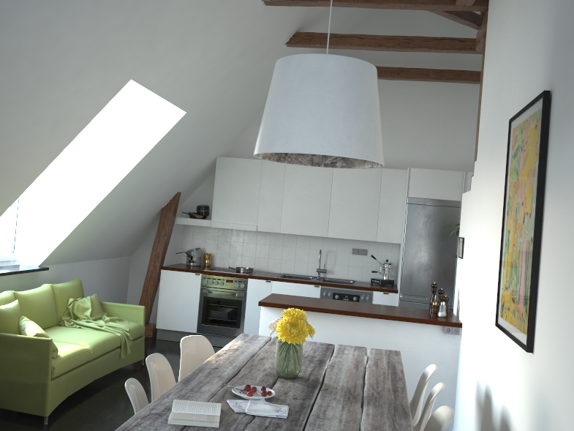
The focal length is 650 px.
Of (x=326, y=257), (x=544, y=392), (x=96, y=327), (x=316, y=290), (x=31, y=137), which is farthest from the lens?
(x=326, y=257)

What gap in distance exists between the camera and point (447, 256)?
7.56 m

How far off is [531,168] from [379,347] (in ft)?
8.82

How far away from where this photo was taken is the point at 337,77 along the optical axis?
3.18m

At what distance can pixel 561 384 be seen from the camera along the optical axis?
2468mm

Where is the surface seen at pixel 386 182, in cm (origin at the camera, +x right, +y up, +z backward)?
(122, 40, -798)

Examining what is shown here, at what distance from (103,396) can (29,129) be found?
2.44 metres

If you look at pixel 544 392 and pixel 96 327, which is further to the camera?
pixel 96 327

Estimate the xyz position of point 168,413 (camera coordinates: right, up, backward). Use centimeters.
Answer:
(-49, -82, -271)

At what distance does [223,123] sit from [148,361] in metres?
4.29

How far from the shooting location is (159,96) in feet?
18.1

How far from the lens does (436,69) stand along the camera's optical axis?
7943mm

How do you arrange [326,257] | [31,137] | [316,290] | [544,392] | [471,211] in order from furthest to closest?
1. [326,257]
2. [316,290]
3. [471,211]
4. [31,137]
5. [544,392]

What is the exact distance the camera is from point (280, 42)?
22.2 ft

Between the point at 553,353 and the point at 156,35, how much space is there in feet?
11.1

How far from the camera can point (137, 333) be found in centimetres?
650

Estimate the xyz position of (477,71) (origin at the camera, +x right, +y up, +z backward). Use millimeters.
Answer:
(2301, 1745, -7878)

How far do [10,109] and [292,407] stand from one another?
8.25 feet

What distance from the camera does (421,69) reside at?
7.97 metres

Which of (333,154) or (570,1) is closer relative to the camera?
(570,1)

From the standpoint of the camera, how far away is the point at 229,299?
7941 millimetres

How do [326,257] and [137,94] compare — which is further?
[326,257]

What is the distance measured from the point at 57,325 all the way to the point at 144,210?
1.96 meters
